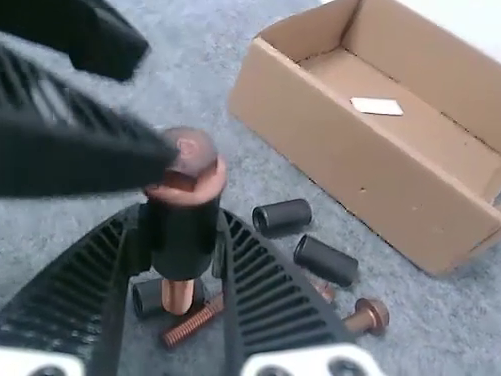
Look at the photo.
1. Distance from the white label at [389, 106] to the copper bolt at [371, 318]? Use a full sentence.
Going straight from the copper bolt at [371, 318] to the white label at [389, 106] covers 0.216 m.
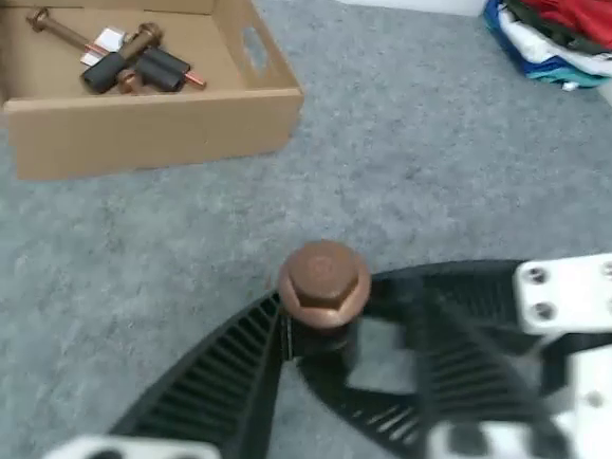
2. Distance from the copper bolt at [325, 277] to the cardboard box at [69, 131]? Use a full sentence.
Going straight from the cardboard box at [69, 131] to the copper bolt at [325, 277] covers 0.249 m.
